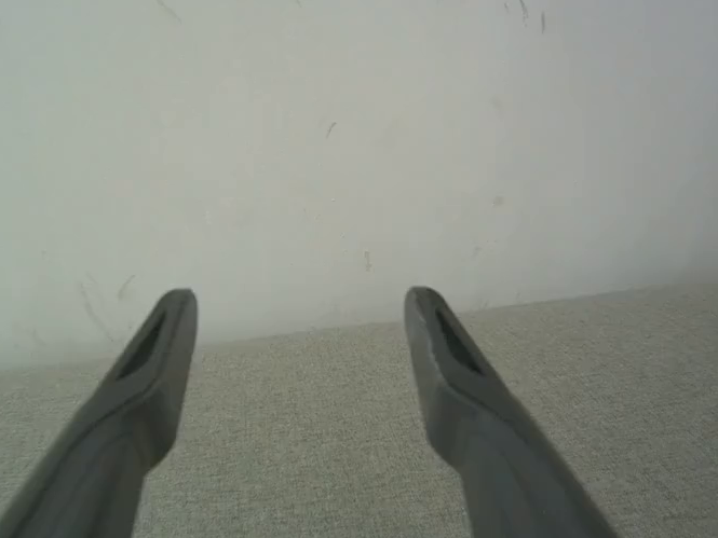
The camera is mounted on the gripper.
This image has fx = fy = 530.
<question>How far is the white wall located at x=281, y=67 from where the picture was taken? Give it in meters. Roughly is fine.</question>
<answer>0.40 meters or so.</answer>
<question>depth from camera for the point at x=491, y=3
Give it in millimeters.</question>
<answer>Roughly 404 millimeters from the viewpoint.</answer>
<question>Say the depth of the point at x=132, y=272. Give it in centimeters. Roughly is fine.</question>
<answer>Close to 47 centimeters.</answer>
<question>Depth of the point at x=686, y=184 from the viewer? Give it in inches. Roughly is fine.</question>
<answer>The depth is 20 inches.</answer>
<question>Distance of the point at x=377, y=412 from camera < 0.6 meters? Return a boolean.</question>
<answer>true</answer>
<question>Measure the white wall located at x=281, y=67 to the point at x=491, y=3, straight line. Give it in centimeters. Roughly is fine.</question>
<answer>I get 17 centimeters.</answer>
